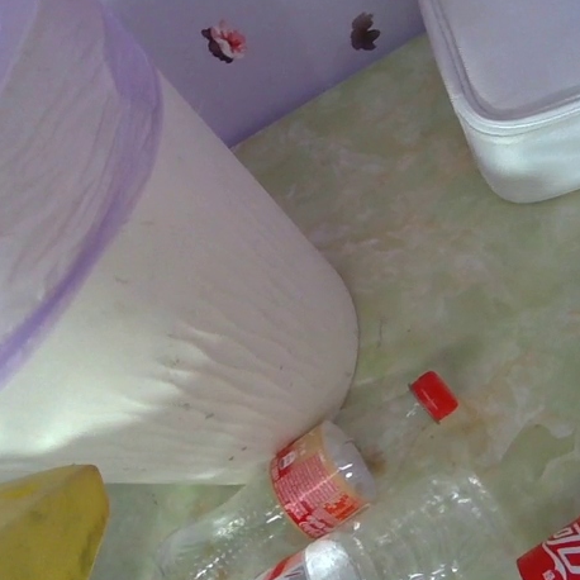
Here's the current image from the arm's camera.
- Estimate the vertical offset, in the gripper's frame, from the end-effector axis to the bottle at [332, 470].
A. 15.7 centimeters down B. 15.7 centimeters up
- A.
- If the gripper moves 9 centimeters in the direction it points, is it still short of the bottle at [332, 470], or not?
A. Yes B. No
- A.
